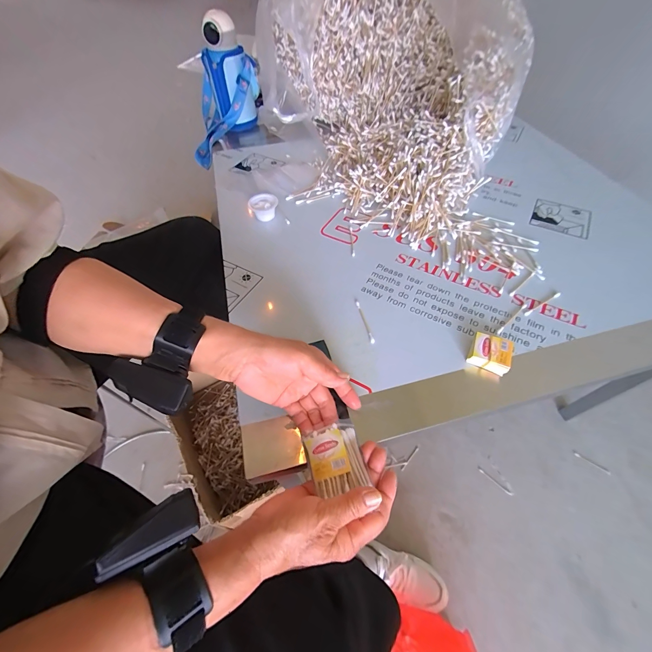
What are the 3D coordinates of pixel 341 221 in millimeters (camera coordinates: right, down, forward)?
(29, -193, 566)

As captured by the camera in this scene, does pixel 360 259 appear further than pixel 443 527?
No

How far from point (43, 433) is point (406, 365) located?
1.204 feet

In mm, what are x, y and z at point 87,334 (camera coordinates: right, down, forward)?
(-211, 8, 270)

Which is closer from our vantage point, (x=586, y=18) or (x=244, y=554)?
(x=244, y=554)

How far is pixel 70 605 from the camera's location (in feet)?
0.68

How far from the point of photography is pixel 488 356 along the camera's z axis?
380 millimetres

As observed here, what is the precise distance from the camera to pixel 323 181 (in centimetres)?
63.3

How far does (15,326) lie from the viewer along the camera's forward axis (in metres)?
0.26

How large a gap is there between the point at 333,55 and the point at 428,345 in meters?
0.70

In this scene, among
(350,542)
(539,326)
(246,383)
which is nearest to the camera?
(350,542)

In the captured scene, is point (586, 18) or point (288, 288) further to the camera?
point (586, 18)

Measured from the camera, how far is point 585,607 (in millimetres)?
591

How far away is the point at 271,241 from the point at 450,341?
34.3cm

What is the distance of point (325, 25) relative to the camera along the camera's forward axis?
0.66 metres

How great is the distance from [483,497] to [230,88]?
1.12 m

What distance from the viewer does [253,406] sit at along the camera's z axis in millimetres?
369

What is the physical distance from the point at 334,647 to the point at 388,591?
0.27m

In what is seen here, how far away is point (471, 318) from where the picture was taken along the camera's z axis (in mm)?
435

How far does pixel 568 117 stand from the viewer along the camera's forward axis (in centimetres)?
90.9

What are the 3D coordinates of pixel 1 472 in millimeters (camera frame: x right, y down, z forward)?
(-237, 107, 223)

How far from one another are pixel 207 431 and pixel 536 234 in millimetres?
817

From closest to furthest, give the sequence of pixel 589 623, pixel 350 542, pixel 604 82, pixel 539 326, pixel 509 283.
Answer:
pixel 350 542 → pixel 539 326 → pixel 509 283 → pixel 589 623 → pixel 604 82
